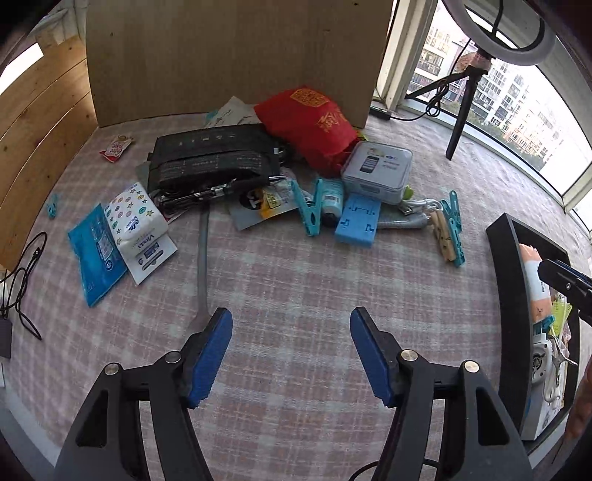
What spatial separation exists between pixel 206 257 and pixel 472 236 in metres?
0.328

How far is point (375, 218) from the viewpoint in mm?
212

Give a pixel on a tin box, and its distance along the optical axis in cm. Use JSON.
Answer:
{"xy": [377, 170], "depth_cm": 21.3}

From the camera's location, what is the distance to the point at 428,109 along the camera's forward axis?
284 millimetres

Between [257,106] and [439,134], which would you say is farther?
[439,134]

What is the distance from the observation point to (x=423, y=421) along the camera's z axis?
0.042 meters

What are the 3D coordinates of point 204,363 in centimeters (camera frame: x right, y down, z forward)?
(-3.4, 4.3, 7.4)

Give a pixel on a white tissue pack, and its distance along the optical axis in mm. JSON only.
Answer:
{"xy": [135, 222], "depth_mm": 170}

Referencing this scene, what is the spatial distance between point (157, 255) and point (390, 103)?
0.462 metres

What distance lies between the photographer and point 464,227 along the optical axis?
0.244m

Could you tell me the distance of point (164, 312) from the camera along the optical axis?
0.575ft

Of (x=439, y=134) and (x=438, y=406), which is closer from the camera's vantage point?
(x=438, y=406)

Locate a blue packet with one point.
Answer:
(94, 255)

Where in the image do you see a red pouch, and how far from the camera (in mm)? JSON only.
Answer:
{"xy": [307, 118], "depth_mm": 209}

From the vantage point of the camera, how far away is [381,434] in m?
0.139

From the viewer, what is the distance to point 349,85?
25.7 cm

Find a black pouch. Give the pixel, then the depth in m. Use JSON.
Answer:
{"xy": [215, 155], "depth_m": 0.208}

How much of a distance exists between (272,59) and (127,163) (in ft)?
0.852

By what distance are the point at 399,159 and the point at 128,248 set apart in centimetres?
28.5

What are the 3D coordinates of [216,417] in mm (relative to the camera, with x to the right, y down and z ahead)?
(-61, 135, 140)

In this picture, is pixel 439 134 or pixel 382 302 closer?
pixel 382 302

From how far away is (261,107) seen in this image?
0.702 ft

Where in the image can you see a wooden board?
(237, 56)
